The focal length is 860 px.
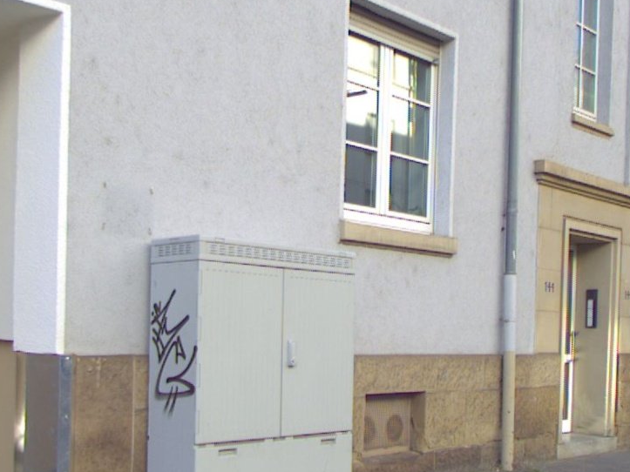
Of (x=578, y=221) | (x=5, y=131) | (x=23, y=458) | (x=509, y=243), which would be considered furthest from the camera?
(x=578, y=221)

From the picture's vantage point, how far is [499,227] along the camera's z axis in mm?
8426

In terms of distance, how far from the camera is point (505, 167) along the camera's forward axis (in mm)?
8514

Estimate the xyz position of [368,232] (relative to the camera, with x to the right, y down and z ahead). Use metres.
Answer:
(0.42, -0.02, 6.94)

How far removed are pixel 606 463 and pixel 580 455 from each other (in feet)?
1.38

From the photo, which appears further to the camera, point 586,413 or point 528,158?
point 586,413

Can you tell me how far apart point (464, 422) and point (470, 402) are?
198 millimetres

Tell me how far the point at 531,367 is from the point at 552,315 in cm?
68

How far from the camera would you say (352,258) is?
6.90 metres

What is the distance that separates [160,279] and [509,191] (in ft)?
14.1

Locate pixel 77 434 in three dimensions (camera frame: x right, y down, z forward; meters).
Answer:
(-1.41, 1.14, 5.01)

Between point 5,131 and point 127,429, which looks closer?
point 127,429

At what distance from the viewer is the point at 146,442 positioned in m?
5.33

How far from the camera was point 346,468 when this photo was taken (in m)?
6.67

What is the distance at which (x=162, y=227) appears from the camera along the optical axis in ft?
18.3

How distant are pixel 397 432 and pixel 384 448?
260 millimetres

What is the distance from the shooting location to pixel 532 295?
29.0ft

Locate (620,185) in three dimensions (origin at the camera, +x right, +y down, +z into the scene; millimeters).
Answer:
(3414, -521, 10000)

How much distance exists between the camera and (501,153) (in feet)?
27.8

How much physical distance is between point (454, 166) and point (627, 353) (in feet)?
12.7

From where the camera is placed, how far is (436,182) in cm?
802

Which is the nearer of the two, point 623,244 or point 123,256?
point 123,256

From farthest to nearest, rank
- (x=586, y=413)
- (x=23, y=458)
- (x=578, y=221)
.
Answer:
(x=586, y=413), (x=578, y=221), (x=23, y=458)
